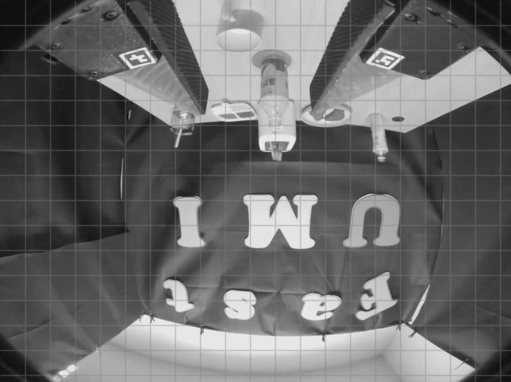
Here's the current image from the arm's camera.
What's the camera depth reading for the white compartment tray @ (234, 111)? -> about 70.6 cm
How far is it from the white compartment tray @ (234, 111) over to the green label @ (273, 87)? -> about 36.1 cm
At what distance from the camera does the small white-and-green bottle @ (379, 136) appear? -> about 63.1 cm
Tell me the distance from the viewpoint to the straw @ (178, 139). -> about 75.1 cm
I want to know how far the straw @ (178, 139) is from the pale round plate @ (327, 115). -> about 57.7 cm
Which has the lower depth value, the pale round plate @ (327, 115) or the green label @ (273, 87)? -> the green label
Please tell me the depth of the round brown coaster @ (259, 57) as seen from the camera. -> about 38.4 cm
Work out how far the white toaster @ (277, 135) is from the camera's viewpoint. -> about 61.9 cm
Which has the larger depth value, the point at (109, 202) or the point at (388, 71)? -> the point at (109, 202)
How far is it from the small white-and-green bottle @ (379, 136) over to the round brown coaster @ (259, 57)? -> about 51.3 cm
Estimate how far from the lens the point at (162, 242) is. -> about 102.8 cm
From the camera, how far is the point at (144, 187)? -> about 101.6 cm
